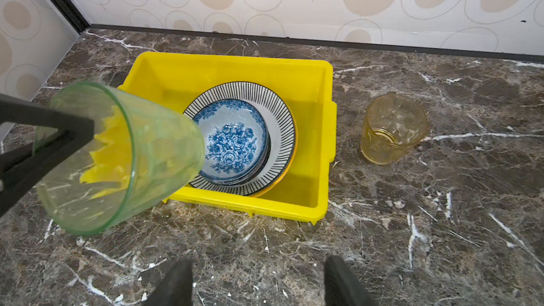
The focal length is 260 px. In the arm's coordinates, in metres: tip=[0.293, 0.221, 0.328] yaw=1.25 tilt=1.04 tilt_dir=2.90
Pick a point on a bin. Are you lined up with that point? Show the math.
Bin: at (230, 61)
Spot straight below the gripper: (287, 290)
Gap right in the picture ≈ -0.076 m
Gap up in the picture ≈ 0.327 m
Picture right, in the arm's axes = (cos(yaw), sin(yaw)) = (cos(1.25), sin(1.25)) = (0.315, 0.949)
Picture up, in the arm's axes = (-sin(yaw), cos(yaw)) = (-0.949, 0.315)
Move = gap right · picture right + gap up · picture up = -0.076 · (0.315, 0.949) + 0.327 · (-0.949, 0.315) = (-0.334, 0.031) m
New position = tip + move = (0.293, 0.221) + (-0.334, 0.031) = (-0.041, 0.252) m
Length of the move = √((-0.334)² + 0.031²) = 0.335 m
Lined up (within 0.02 m)? 0.335 ≥ 0.02, so no
